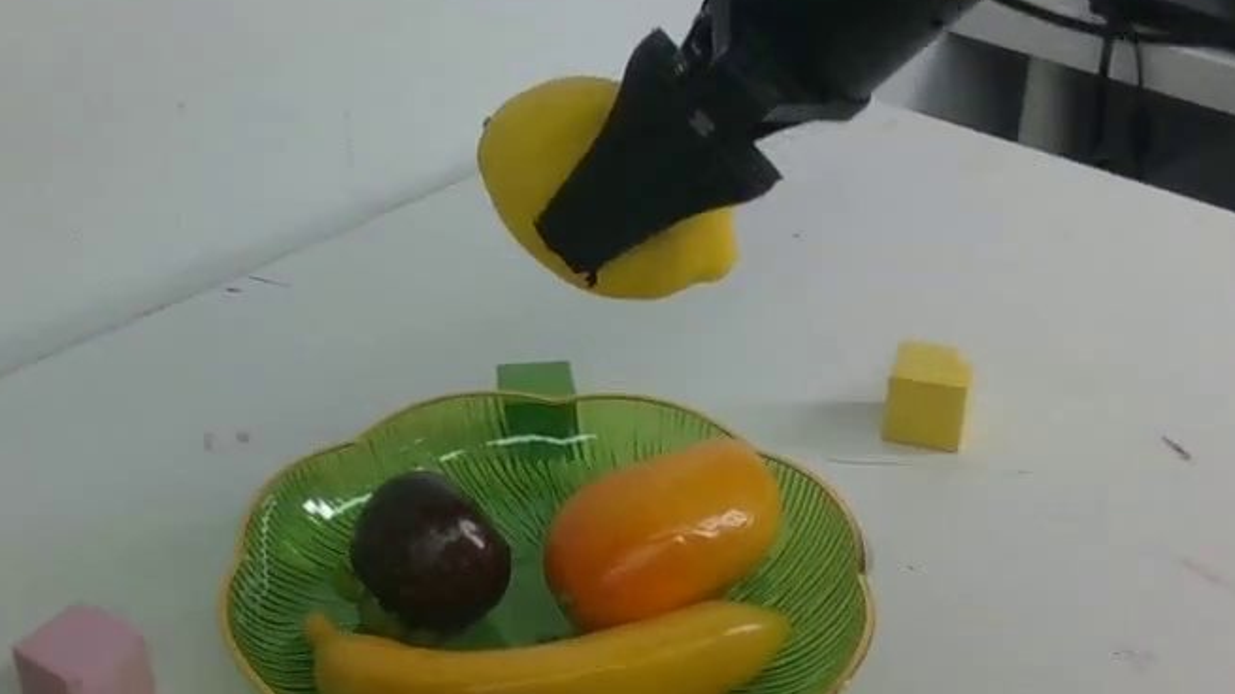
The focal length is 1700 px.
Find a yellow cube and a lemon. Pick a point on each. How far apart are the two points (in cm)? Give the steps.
Yellow cube: pixel (930, 368), depth ~ 77.8 cm
Lemon: pixel (543, 129), depth ~ 55.2 cm
Difference in the image plane ~ 20.4 cm
Depth difference = 77.8 - 55.2 = 22.6 cm
Distance = sqrt(difference in the image plane**2 + depth difference**2) = sqrt(20.4**2 + 22.6**2) = 30.4 cm
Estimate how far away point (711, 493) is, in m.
0.652
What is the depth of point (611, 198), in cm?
54.2
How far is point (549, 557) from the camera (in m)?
0.655
